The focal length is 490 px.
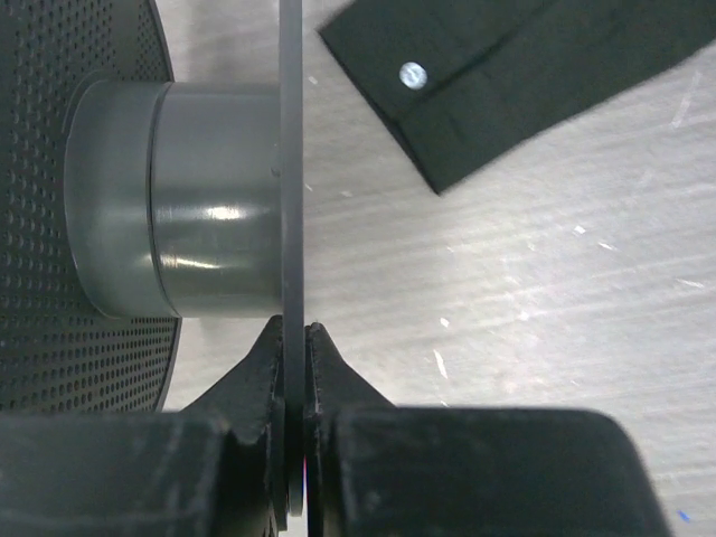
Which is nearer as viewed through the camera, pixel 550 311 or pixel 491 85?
pixel 491 85

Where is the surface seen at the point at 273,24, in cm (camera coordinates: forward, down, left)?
(25.7, -13.2, 4.6)

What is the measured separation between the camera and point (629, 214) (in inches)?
10.77

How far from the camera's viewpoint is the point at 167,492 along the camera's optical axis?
0.030m

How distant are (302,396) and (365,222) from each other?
19.0 cm

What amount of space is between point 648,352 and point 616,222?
7.6 cm

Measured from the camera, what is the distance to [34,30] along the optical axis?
0.120 m

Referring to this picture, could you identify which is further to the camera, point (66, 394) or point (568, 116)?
point (568, 116)

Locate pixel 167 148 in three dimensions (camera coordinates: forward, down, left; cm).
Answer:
(14.2, -3.6, 5.8)

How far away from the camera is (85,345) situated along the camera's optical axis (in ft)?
0.474

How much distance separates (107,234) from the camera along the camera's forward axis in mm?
139

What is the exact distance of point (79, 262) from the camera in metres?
0.140

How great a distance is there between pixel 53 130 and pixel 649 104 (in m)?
0.276

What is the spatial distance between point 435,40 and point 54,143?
0.640 ft

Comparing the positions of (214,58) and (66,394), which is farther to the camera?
(214,58)

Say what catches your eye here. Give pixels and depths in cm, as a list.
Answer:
- black strap (510, 78): 25.8 cm

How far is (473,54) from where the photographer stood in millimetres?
256

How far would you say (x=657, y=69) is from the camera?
0.260 m
